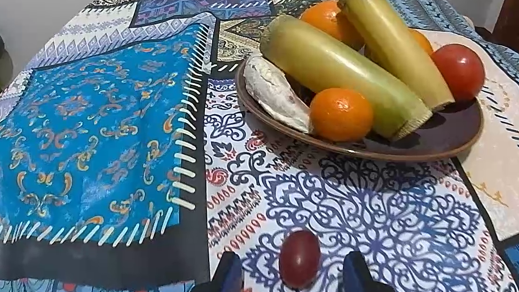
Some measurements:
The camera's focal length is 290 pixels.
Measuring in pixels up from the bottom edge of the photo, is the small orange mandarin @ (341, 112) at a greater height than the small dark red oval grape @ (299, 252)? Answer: Yes.
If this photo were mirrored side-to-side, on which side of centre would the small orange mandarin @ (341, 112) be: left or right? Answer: Left.
